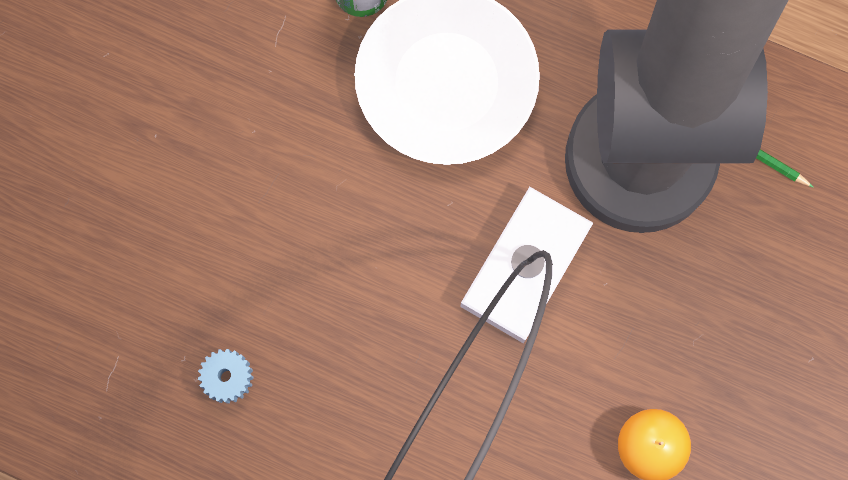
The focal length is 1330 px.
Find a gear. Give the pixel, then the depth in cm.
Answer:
(215, 374), 118.8 cm

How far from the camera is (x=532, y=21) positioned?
1.28m

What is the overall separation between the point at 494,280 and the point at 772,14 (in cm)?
41.9

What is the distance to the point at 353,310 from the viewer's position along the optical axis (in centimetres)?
122.1

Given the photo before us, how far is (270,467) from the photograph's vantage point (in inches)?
46.95

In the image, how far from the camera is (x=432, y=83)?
1259mm

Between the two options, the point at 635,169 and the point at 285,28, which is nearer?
the point at 635,169

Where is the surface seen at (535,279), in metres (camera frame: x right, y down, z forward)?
(0.100, 0.036, 1.198)

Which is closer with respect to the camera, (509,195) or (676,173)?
(676,173)

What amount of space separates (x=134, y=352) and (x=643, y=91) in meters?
0.52

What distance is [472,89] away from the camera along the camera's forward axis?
125.8cm

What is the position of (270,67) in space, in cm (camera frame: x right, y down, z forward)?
(-14.6, -16.4, 126.7)

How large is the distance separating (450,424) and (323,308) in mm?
157

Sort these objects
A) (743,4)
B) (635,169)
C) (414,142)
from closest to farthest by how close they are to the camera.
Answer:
1. (743,4)
2. (635,169)
3. (414,142)

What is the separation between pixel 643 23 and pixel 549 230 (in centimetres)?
23.1

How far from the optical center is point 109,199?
124.1 cm

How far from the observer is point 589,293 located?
4.014ft

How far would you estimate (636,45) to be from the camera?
101.7 centimetres
